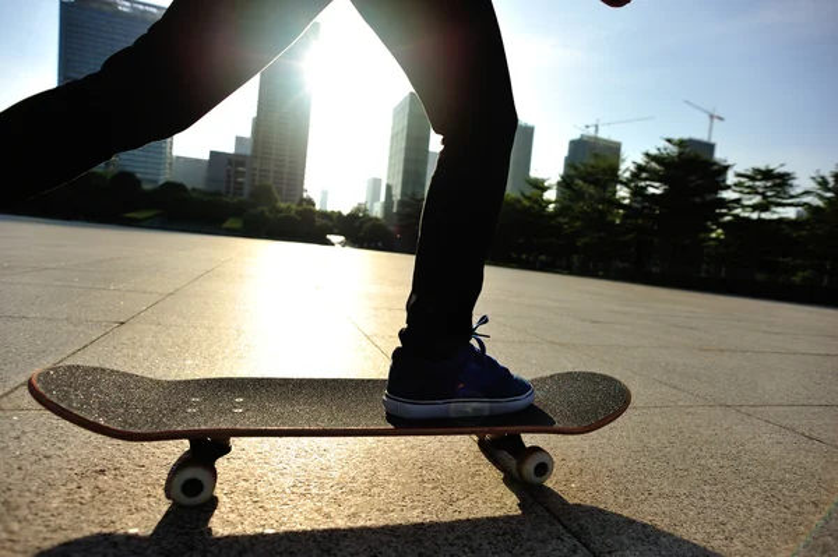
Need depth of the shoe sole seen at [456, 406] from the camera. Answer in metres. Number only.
0.909
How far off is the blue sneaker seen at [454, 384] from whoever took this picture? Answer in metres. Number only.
0.921
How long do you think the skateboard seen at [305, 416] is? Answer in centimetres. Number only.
80.1
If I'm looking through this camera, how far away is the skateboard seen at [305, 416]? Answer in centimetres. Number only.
85.0
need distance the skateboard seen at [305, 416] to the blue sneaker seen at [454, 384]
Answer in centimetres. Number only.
22.0
